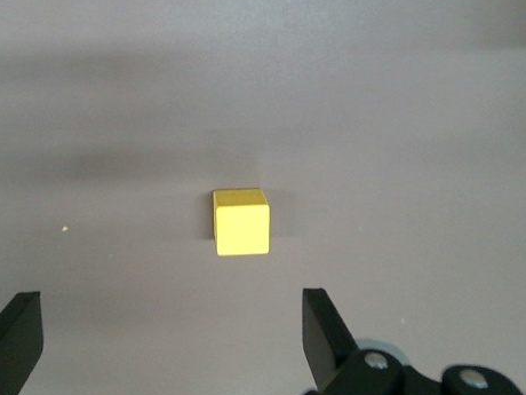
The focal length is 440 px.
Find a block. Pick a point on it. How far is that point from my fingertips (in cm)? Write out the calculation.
Where the fingertips would meet: pixel (172, 298), depth ≈ 16.4 cm
Block: pixel (241, 221), depth ≈ 41.6 cm
Ahead = object depth - fingertip depth = 41.6 - 16.4 = 25.2 cm
Right of the fingertips ≈ 4.8 cm
Down from the fingertips ≈ 2.0 cm
Distance = sqrt(ahead^2 + right^2 + down^2) = sqrt(25.2^2 + 4.8^2 + 2.0^2) = 25.7 cm
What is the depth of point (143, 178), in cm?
45.2
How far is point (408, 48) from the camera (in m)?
0.427
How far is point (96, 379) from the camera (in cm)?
50.8
